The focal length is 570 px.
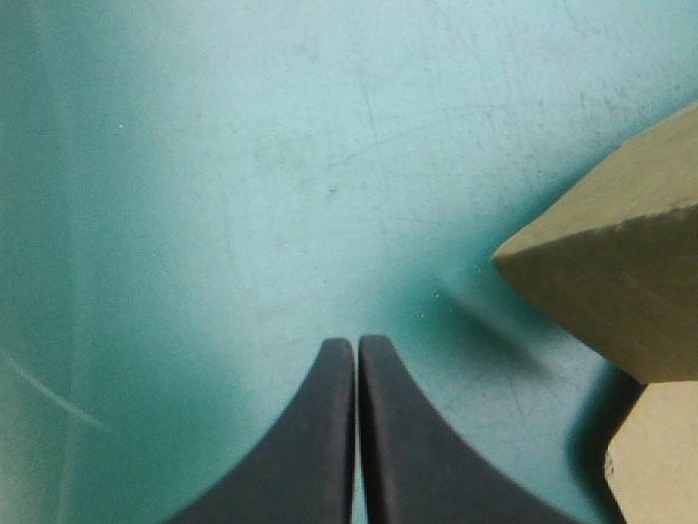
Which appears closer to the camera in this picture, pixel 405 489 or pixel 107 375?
pixel 405 489

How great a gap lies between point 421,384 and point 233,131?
0.17m

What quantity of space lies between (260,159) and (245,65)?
5.5cm

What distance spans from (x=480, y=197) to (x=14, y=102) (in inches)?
9.78

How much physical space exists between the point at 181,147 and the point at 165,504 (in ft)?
0.56

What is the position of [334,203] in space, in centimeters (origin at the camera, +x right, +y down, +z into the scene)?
(-0.8, -3.2, 30.8)

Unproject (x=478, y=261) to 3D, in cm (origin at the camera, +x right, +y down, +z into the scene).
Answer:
(7.3, 0.0, 32.5)

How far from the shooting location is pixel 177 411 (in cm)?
27.2

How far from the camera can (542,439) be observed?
1.037ft

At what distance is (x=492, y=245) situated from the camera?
1.078 ft

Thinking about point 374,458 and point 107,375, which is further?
point 107,375

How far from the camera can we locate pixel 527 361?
0.32 m

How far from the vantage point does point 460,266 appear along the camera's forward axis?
32.1 cm

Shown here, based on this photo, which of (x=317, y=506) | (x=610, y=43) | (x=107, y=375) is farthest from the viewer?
(x=610, y=43)

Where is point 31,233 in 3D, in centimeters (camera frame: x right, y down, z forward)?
(-14.7, -1.3, 26.8)

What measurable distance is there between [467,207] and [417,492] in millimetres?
275

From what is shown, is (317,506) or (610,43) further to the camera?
(610,43)

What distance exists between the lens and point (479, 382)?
12.29 inches

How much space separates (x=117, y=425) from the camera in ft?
0.87

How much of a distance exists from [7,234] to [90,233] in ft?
0.11

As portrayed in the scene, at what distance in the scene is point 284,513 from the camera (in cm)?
6.3

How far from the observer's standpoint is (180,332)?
0.912ft

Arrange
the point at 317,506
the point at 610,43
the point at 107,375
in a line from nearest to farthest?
the point at 317,506
the point at 107,375
the point at 610,43
